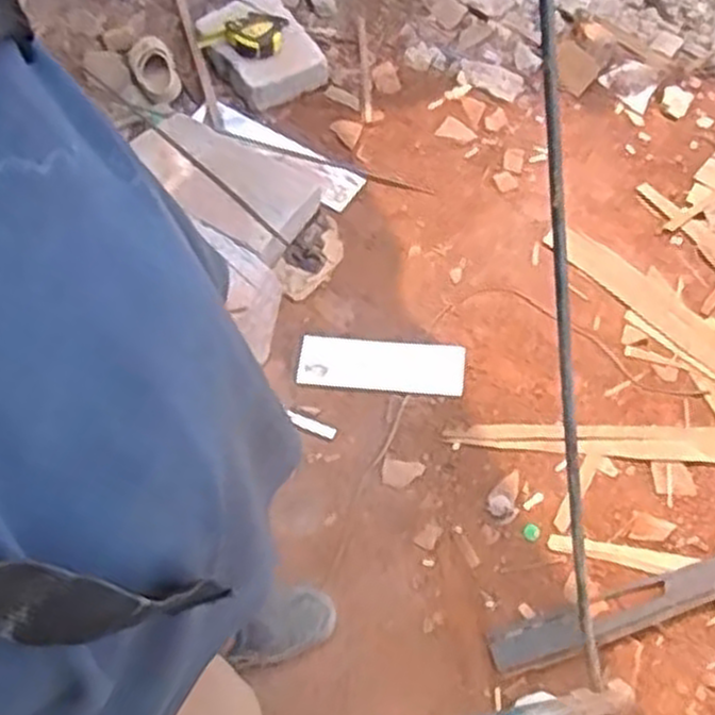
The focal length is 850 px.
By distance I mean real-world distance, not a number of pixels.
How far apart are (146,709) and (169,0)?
1.713m

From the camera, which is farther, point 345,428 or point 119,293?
point 345,428

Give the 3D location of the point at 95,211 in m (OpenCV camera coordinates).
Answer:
(-0.094, -0.053, 0.320)

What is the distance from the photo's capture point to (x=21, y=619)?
0.952 ft

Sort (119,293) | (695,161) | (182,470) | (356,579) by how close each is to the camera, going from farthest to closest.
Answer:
(695,161) > (356,579) > (182,470) > (119,293)

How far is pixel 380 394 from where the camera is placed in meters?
1.494

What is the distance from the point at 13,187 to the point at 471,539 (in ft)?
3.846

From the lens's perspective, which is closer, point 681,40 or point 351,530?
point 351,530

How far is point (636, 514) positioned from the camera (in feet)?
4.545

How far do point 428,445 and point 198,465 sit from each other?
1.075m

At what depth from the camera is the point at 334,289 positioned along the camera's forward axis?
159.8 centimetres

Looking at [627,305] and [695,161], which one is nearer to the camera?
[627,305]

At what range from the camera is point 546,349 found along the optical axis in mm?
1488

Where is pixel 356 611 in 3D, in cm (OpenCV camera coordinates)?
(0.0, 40.0, 134.0)

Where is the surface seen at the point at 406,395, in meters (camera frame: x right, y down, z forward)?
(0.088, 0.067, 1.493)

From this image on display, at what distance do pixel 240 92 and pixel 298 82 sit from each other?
124 millimetres

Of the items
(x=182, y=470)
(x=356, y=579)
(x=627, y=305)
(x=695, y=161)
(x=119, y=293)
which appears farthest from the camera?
(x=695, y=161)

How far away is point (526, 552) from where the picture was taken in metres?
1.345

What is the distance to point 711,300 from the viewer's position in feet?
5.121

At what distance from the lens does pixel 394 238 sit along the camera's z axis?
5.395 ft

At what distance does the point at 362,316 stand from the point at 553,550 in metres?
0.544

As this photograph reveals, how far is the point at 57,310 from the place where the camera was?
289 millimetres

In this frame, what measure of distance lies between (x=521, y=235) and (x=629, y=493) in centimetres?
52.8
